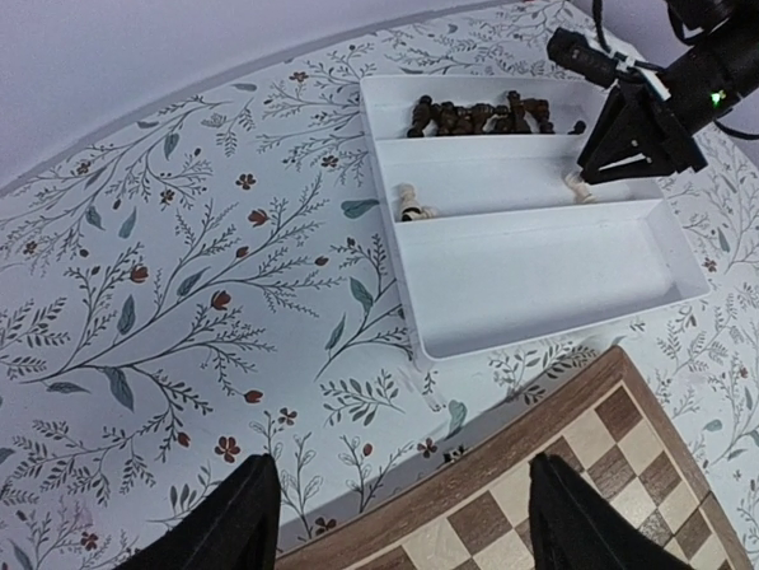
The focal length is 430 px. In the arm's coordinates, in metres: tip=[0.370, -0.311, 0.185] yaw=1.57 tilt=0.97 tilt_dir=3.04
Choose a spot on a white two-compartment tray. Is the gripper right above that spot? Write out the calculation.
White two-compartment tray: at (518, 265)
Spot straight below the gripper: (364, 482)
Offset right in the image ≈ 0.115 m
Offset up in the image ≈ 0.161 m
Image right, in the arm's axes = (cos(yaw), sin(yaw)) = (cos(1.57), sin(1.57)) = (0.001, 1.000)
Image up, in the arm's axes = (-sin(yaw), cos(yaw)) = (-1.000, 0.001)
Move = offset right × image right + offset up × image up = 0.115 × (0.001, 1.000) + 0.161 × (-1.000, 0.001) = (-0.161, 0.115) m
Target = tip + move = (0.370, -0.311) + (-0.161, 0.115) = (0.209, -0.196) m
Distance to move = √((-0.161)² + 0.115²) = 0.198 m
Lined up (within 0.02 m)? 0.198 ≥ 0.02, so no
